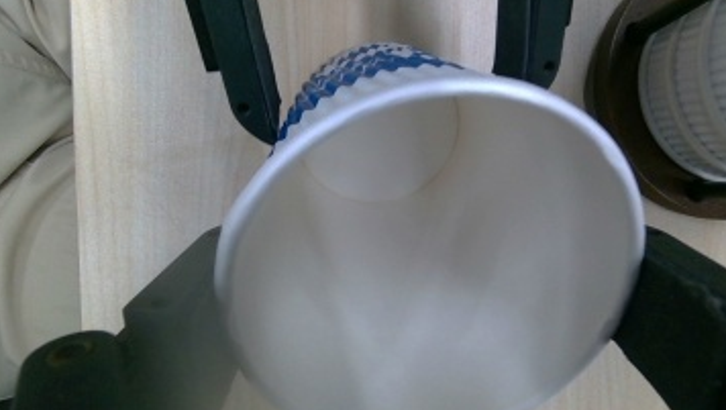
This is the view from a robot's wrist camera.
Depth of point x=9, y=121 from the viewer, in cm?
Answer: 25.6 cm
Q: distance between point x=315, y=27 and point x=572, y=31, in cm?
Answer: 10.2 cm
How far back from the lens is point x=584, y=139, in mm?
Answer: 68 mm
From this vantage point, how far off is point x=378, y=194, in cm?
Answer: 16.3 cm
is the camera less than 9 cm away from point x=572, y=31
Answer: No
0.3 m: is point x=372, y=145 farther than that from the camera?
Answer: No
